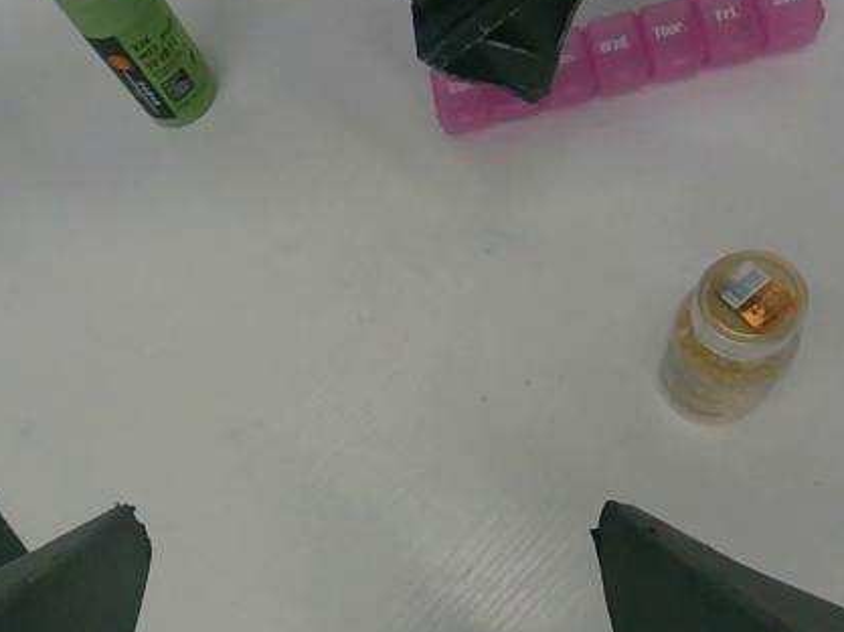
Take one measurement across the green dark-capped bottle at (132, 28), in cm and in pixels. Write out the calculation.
Actual size: about 4.7 cm
Edge pixels: (99, 54), (167, 3)
Apparent size = sqrt((167 - 99)^2 + (54 - 3)^2) = 85 px
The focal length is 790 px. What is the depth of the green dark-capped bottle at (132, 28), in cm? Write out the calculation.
Depth = focal length * actual size / apparent size = 790 * 4.7 / 85 = 43.7 cm
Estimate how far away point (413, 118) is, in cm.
45.9
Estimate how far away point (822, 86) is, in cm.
40.5
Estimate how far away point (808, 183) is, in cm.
39.3
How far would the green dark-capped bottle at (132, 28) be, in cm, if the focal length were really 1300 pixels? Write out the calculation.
Depth = focal length * actual size / apparent size = 1300 * 4.7 / 85 = 71.9 cm
